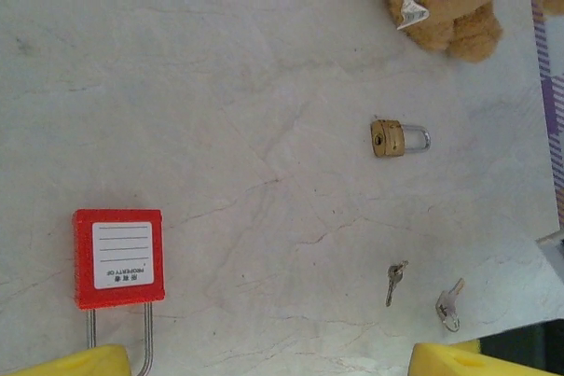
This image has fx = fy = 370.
Operator: how far till the fingertips are even with the red padlock seen at x=117, y=258
Robot: 77 millimeters or so.
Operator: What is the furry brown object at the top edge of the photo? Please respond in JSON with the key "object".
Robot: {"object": "plush toy"}
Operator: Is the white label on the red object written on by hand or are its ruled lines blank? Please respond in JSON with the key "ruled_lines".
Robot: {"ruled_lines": "blank"}
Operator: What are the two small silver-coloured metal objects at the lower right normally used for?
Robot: Opening locks
Operator: Determine the displacement, expressed in the gripper frame, that brings the fingertips to the small brass padlock seen at x=397, y=138.
Robot: It's 108 millimeters to the right, 5 millimeters up and 232 millimeters forward.
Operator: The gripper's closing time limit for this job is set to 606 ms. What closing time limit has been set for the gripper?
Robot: The gripper's closing time limit is set to 606 ms.
Operator: What lateral offset separates the red padlock seen at x=117, y=258 from the gripper's fingertips?
Robot: From here, 69 millimeters to the left.
